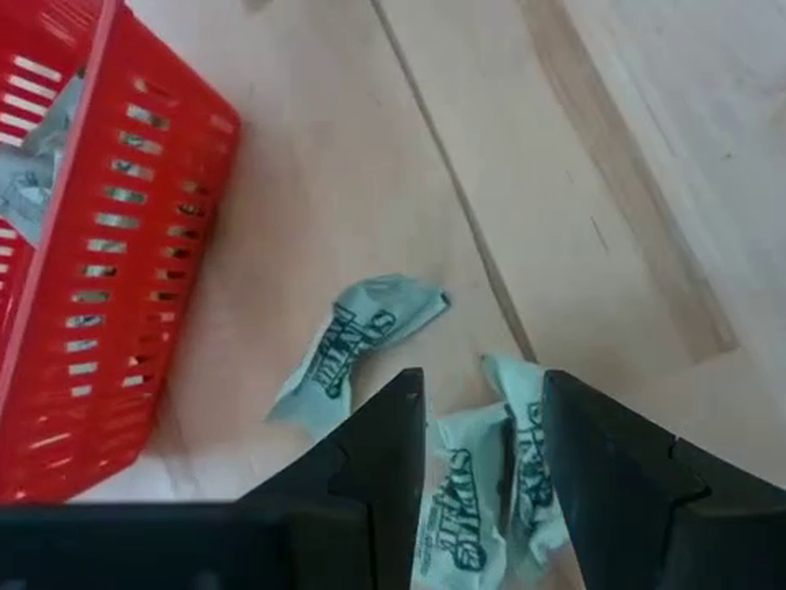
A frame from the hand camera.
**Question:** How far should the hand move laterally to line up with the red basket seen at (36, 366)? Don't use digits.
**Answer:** left: eleven centimetres

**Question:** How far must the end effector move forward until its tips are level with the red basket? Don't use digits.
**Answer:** two centimetres

